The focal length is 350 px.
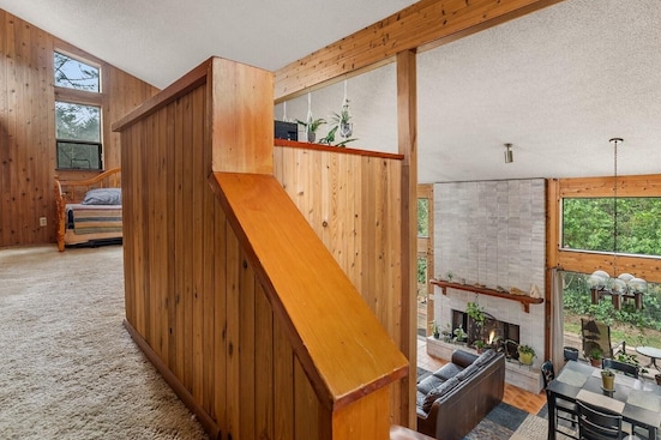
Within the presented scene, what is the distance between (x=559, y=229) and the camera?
6.08 m

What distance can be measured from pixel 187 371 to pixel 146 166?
849mm

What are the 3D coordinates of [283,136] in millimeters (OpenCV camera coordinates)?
(-337, -621, 2558)

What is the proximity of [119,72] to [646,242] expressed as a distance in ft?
29.6

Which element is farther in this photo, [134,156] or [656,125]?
[656,125]

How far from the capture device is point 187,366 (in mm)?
1188

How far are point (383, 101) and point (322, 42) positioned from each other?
1.05 meters

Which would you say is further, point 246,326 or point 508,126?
point 508,126

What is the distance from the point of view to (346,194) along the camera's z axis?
220cm

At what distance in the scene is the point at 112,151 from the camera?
5.73 meters

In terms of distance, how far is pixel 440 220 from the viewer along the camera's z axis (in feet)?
24.5

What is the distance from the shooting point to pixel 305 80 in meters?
3.90

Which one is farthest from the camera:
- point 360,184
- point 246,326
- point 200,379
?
point 360,184

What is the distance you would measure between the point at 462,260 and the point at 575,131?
370 centimetres

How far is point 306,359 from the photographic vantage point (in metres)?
0.62

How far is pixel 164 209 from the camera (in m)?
1.34

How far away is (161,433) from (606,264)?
6.86 m

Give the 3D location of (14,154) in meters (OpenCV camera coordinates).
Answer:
(-4.39, -0.93, 5.05)

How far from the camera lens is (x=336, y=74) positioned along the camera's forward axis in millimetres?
3447

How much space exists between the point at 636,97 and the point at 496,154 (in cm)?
213

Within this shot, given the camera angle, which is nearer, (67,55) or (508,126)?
(508,126)

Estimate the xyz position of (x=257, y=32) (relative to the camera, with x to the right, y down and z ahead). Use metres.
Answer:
(-0.74, -1.91, 3.52)

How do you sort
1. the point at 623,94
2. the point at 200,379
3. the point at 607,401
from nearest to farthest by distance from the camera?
the point at 200,379 < the point at 623,94 < the point at 607,401
